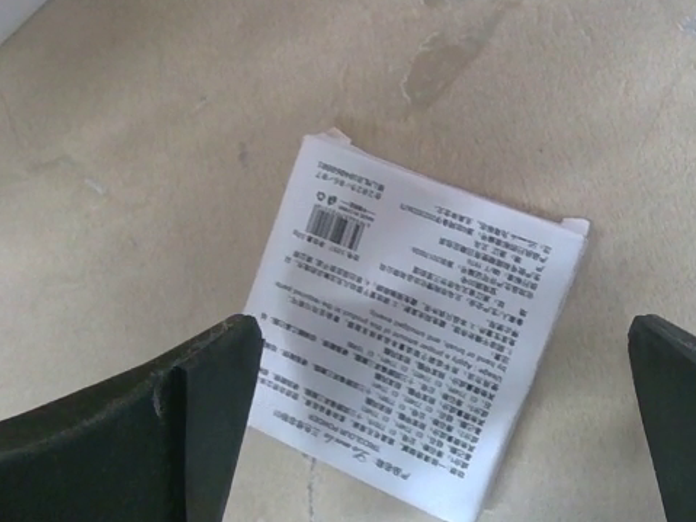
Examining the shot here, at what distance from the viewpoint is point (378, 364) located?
6.86 inches

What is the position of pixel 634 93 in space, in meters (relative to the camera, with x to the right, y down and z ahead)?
(0.072, -0.042, 0.151)

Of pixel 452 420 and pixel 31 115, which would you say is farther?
pixel 31 115

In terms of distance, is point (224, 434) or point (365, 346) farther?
point (365, 346)

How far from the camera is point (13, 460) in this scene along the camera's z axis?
7.4 cm

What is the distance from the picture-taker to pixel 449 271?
16.5 cm

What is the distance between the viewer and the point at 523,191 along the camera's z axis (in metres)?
0.162

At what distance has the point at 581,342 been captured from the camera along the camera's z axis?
6.11 inches

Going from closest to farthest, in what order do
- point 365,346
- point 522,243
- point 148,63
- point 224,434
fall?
point 224,434, point 522,243, point 365,346, point 148,63

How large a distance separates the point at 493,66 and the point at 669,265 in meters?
0.069

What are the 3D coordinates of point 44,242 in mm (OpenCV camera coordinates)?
(-97, -6, 221)

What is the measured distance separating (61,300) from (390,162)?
0.387ft

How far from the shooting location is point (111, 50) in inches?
8.35

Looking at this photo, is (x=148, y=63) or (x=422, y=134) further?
(x=148, y=63)

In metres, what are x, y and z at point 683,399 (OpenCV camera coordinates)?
(0.062, 0.026, 0.109)

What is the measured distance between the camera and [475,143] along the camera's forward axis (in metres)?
0.167

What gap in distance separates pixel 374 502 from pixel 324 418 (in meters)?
0.027

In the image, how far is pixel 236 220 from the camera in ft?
0.638

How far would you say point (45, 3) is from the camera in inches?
8.75

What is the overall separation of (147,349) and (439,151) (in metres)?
0.109

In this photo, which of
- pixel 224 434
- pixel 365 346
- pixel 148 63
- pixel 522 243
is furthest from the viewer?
pixel 148 63

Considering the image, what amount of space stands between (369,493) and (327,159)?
0.094m

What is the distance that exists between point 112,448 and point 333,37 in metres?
0.130
